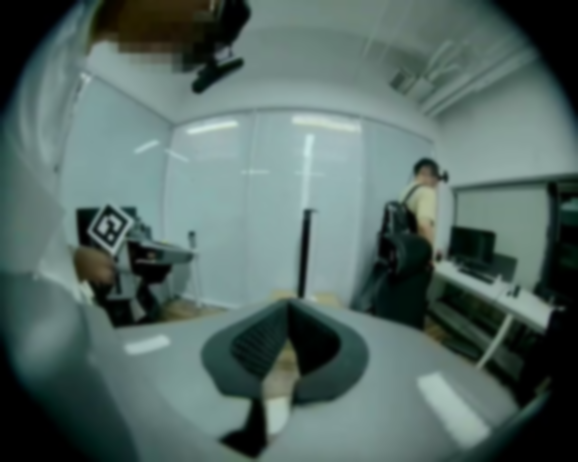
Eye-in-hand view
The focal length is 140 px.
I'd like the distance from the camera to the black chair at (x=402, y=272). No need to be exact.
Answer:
Maybe 0.4 metres.
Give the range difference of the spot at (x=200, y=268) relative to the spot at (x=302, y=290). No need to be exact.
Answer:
Roughly 0.3 metres farther from the camera.
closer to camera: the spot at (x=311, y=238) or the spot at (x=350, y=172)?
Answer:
The spot at (x=311, y=238), I think.
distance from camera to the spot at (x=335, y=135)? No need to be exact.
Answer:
Depth: 1.2 metres.
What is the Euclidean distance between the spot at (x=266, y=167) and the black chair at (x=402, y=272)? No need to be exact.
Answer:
Close to 1.3 metres.
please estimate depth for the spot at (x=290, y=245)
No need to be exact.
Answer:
Looks like 1.4 metres.
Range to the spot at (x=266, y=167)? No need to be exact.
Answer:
1.3 metres from the camera.
